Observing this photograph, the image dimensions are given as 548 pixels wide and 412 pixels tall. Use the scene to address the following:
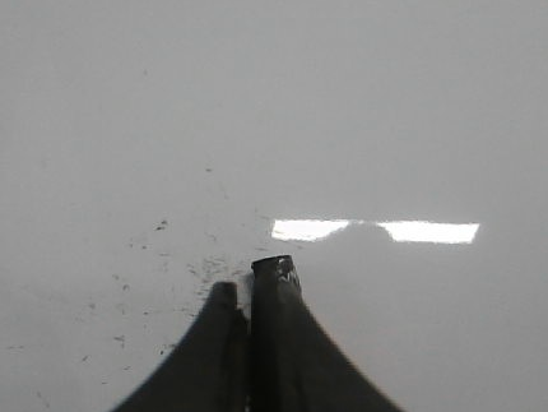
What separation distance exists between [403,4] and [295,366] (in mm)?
322

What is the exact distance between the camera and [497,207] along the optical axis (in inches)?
14.51

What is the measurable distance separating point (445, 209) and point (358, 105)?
0.079 meters

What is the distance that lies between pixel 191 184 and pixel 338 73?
0.107 meters

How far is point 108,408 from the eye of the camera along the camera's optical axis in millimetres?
341

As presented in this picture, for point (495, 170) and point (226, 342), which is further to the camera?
point (495, 170)

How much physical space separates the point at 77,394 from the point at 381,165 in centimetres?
21.2

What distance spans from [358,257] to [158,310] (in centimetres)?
11.6

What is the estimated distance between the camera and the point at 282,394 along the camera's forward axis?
3.40 inches

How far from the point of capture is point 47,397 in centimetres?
33.9

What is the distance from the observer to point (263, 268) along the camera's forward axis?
1.144 feet

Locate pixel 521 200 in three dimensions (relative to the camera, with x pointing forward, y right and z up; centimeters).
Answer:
(37.0, 14.4, 0.3)

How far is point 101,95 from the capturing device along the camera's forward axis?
354 millimetres

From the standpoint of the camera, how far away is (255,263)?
1.153ft

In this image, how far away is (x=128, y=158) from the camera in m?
0.353

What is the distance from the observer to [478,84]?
0.372m

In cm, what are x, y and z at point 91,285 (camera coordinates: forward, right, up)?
(34.6, -10.1, -4.4)

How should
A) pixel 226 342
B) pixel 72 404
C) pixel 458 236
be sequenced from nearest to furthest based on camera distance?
pixel 226 342, pixel 72 404, pixel 458 236

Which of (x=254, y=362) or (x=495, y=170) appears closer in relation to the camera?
(x=254, y=362)

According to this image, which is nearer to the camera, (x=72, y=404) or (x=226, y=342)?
(x=226, y=342)

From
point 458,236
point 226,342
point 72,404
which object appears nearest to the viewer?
point 226,342

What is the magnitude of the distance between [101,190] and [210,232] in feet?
0.218

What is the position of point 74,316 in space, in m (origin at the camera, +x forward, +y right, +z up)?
(0.344, -0.110, -0.061)
